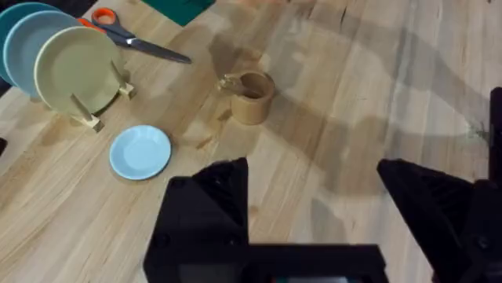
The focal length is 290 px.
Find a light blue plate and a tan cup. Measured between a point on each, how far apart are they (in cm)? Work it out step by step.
Light blue plate: at (140, 150), depth ≈ 38.8 cm
Tan cup: at (249, 85), depth ≈ 40.7 cm
Offset across the image ≈ 17.5 cm
Depth offset = 40.7 − 38.8 = 1.9 cm
Straight-line distance = √(offset across the image² + depth offset²) = √(17.5² + 1.9²) = 17.6 cm
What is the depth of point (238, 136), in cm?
41.2
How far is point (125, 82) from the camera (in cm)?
43.9
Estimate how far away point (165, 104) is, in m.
0.427
